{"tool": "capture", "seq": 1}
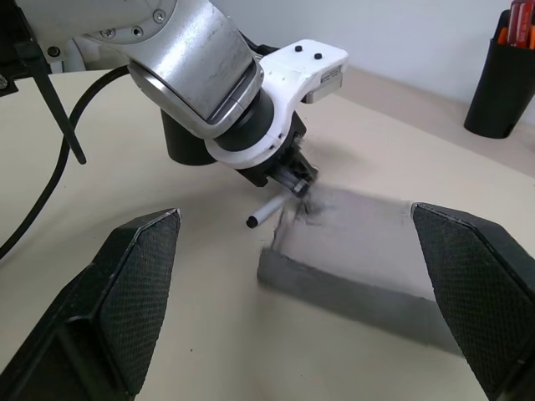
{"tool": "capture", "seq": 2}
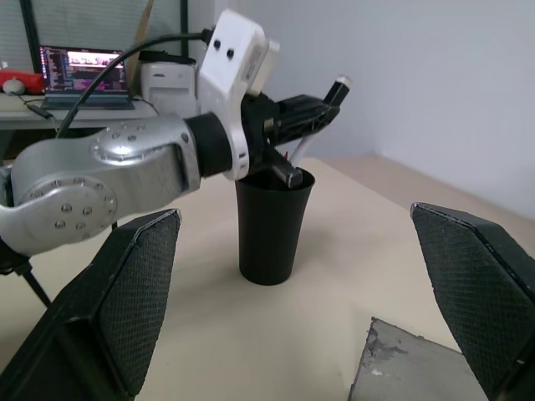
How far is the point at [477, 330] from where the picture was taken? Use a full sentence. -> The camera's distance to the point at [477, 330] comes out to 71 millimetres.
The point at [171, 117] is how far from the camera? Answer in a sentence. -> Looking through the camera, the point at [171, 117] is about 230 millimetres away.
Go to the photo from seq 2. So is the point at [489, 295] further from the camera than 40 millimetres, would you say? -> Yes
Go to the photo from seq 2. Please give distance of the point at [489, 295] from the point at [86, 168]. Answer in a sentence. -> A string stretched from the point at [489, 295] to the point at [86, 168] would measure 203 millimetres.
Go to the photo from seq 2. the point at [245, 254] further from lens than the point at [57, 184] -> Yes
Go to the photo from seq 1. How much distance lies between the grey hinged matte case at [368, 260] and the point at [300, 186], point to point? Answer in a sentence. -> The grey hinged matte case at [368, 260] and the point at [300, 186] are 77 millimetres apart.
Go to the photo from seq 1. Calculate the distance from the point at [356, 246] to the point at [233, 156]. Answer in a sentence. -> Between the point at [356, 246] and the point at [233, 156], the distance is 113 millimetres.
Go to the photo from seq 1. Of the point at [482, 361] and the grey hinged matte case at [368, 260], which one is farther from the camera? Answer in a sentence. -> Ranking the grey hinged matte case at [368, 260] and the point at [482, 361] by depth, the farther comes out as the grey hinged matte case at [368, 260].
